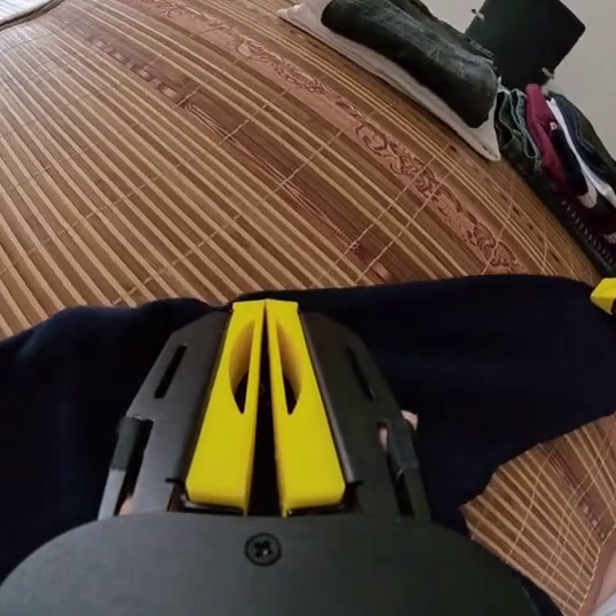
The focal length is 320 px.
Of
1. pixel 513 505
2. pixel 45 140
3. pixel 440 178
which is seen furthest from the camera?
pixel 440 178

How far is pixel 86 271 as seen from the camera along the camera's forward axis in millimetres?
174

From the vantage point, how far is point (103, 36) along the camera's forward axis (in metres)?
0.249

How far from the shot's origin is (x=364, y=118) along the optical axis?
0.303m

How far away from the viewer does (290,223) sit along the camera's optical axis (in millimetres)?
253

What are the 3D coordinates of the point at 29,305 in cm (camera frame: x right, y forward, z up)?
(-17.0, 15.0, 0.1)

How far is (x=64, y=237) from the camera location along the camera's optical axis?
17.4 centimetres

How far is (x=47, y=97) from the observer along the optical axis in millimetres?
201

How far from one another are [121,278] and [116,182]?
8.4cm

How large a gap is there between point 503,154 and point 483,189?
0.703 feet

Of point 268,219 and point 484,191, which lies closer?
point 268,219

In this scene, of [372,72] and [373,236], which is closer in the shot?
[373,236]

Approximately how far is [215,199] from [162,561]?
0.777 feet

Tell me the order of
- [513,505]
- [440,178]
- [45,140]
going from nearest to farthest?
[45,140] < [513,505] < [440,178]

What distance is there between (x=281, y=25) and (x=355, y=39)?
104 mm

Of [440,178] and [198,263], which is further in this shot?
[440,178]

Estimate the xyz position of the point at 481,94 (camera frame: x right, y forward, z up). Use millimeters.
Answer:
(235, 336, 270)

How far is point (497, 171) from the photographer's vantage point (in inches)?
15.77

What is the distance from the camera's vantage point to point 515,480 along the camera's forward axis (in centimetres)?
24.3

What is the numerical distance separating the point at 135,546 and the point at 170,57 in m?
0.398

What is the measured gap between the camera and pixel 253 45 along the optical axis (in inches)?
11.56

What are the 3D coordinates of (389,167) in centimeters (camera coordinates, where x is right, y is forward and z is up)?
(8.1, 28.9, 13.3)

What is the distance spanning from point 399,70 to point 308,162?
0.238 m
